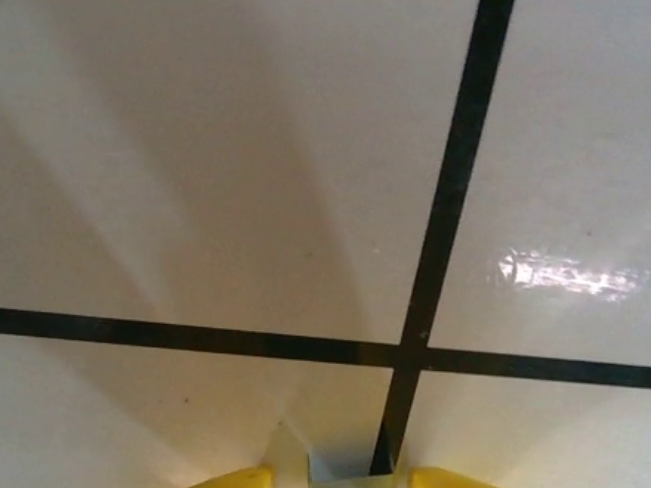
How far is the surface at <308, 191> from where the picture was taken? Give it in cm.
7.0

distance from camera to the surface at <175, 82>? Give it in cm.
6.4

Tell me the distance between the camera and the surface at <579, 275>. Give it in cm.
7.6

